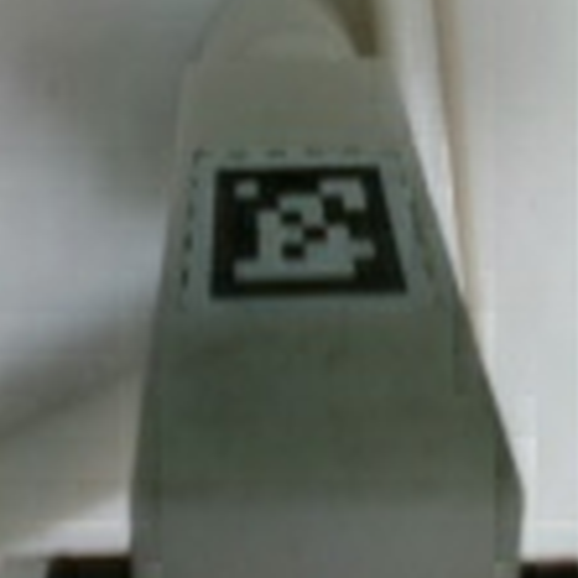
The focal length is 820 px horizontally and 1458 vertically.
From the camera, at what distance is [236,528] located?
0.065 metres

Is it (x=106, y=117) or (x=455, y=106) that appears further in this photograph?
(x=106, y=117)

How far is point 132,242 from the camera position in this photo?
15.6cm

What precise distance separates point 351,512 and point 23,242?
0.344ft

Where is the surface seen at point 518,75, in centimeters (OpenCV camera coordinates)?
(3.5, -1.8, 12.5)

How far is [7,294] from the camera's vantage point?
0.510ft

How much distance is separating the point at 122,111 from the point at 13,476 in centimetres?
4.4

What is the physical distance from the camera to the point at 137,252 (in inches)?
6.16

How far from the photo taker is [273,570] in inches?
2.60

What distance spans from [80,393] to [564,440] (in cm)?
8.9

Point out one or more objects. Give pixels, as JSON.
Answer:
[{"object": "leg", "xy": [309, 283]}]

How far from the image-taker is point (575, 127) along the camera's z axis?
0.128 metres

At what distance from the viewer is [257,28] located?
5.61 inches

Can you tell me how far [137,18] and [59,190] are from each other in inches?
0.94

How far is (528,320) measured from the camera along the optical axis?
0.439 ft

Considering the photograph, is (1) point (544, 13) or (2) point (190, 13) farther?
(2) point (190, 13)

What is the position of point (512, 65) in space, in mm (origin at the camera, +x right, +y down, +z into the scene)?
(34, -19, 125)
